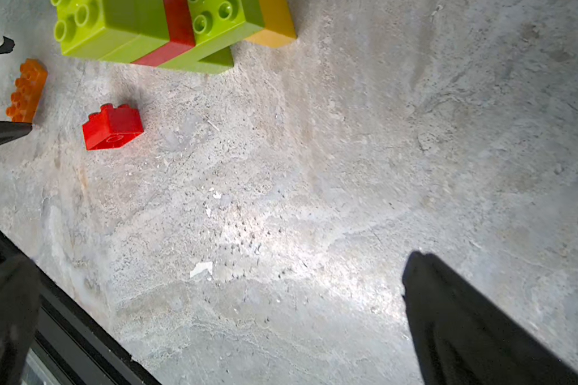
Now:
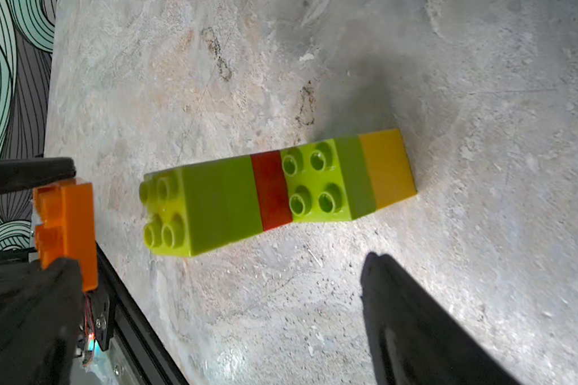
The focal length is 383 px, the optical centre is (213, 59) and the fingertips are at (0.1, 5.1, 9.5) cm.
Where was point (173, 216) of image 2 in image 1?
[89, 0]
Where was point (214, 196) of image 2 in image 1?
out of view
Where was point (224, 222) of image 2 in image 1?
[133, 17]
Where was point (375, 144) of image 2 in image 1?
out of view
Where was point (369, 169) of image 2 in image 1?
[260, 1]
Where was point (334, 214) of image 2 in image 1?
[232, 24]
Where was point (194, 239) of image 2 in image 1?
[104, 19]
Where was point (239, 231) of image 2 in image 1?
[146, 30]
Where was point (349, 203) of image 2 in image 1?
[244, 11]
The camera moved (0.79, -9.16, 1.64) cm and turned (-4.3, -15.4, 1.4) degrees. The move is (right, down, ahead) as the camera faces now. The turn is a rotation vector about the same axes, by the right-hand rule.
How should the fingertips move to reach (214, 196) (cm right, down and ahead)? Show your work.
In image 1: out of view, so can't triangulate
Depth by eye ≈ 15.5 cm
Right of the camera ≈ 0.1 cm
Down from the camera ≈ 5.2 cm
From the fingertips = (right, down, depth) - fingertips = (0.1, 5.2, 15.5) - (0.1, 5.1, 9.5) = (0.0, 0.1, 6.0) cm
Between the fingers? no
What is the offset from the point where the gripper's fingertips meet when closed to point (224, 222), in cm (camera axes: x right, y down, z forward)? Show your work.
In image 1: (133, 17)
Lens distortion: small
Corrected for the turn = (133, 17) rotated by (4.3, 15.4, -1.4) degrees = (236, -11)
Shift in y = -11 - 222 = -233 px
Pixels from centre = -11 - 59 = -70 px
Depth = (focal length · move down - pixels from centre · move ahead) / shift = (383 · (-9.16) - (-70) · 1.64) / (-233) = (-3508.28 - (-114.8)) / (-233) = -3393.48 / (-233) = 14.6 cm
Right of the camera ≈ 0.4 cm
Down from the camera ≈ 5.8 cm
From the fingertips = (right, down, depth) - fingertips = (0.4, 5.8, 14.6) - (0.1, 5.1, 9.5) = (0.3, 0.7, 5.1) cm
Between the fingers? no
